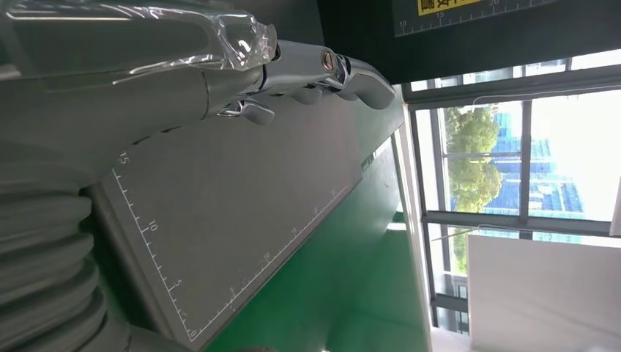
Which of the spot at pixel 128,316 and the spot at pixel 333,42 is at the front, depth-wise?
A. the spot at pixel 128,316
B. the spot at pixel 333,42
A.
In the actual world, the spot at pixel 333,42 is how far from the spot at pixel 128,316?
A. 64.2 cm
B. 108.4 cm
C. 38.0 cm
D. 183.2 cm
C.
